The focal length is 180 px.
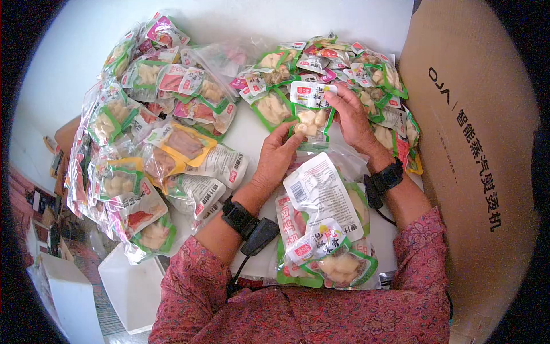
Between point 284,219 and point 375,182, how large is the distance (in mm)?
172

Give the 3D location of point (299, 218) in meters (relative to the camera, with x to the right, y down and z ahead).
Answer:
(0.033, 0.071, 0.263)

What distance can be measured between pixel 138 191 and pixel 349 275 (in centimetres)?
37.3

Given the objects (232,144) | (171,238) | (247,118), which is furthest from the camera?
(247,118)

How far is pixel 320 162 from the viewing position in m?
0.262

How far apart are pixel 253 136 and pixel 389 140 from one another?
31.6cm

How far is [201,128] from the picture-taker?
1.176 feet

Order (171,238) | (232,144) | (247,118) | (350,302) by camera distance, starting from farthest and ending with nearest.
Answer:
(247,118) > (232,144) > (171,238) > (350,302)

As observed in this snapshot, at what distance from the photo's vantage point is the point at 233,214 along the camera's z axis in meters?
0.260

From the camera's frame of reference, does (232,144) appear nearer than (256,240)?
No

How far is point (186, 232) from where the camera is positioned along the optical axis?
296 mm

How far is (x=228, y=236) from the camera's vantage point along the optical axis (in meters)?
0.255

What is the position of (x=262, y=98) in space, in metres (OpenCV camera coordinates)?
(-0.034, -0.167, 0.377)

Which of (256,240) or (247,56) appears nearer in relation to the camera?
(256,240)

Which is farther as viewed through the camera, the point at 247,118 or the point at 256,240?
the point at 247,118

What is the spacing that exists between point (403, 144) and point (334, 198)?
0.854 ft

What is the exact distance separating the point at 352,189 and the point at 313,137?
0.379 feet

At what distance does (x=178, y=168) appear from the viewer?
26.1 centimetres

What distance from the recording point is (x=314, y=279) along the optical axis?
0.763 feet

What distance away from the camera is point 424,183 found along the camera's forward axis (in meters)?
0.312

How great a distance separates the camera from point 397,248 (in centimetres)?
25.5

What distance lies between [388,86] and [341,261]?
15.34 inches

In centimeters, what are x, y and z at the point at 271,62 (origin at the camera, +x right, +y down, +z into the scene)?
(-1.5, -27.5, 38.2)
